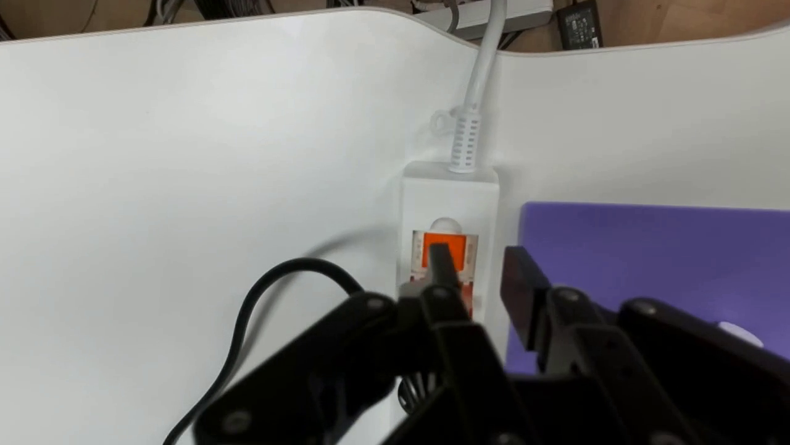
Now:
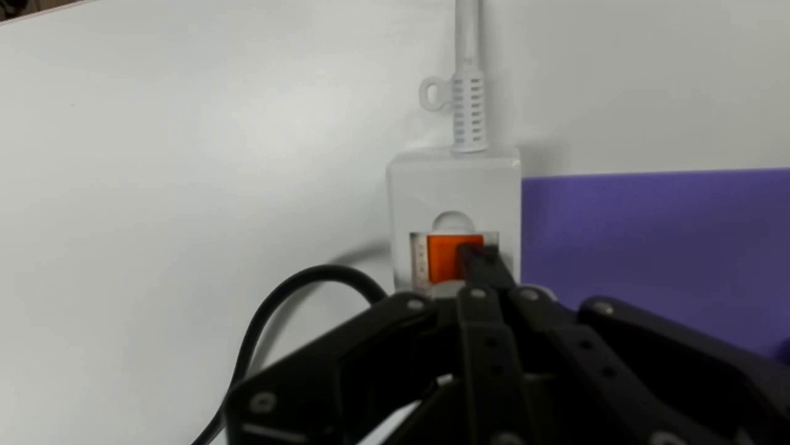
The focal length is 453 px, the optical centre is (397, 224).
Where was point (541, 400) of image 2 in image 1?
on the gripper
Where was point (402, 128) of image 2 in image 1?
[416, 145]
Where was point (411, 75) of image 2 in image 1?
[427, 105]
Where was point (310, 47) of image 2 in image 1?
[346, 75]
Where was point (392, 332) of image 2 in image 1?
on the gripper
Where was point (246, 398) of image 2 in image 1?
on the gripper
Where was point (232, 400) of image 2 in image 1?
on the gripper
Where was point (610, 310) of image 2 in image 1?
on the gripper
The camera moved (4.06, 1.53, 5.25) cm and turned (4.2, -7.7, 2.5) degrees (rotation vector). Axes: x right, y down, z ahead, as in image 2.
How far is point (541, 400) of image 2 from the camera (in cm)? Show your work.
Match in image 1: it moves with the camera, so can't triangulate
Depth ~ 8.9 cm
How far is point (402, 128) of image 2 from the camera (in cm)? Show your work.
Match in image 1: (416, 145)
Lens distortion: small
With the camera's turn undone = (416, 145) rotated by (-4.2, 7.7, -2.5) degrees = (474, 176)
Parallax in x = 474 - 402 = 72 px
Pixels from centre = 474 - 397 = 77 px
Depth = (focal length * move right - pixels from centre * move ahead) / parallax = (453 * 4.06 - 77 * 5.25) / 72 = (1839.18 - 404.25) / 72 = 1434.93 / 72 = 19.9 cm
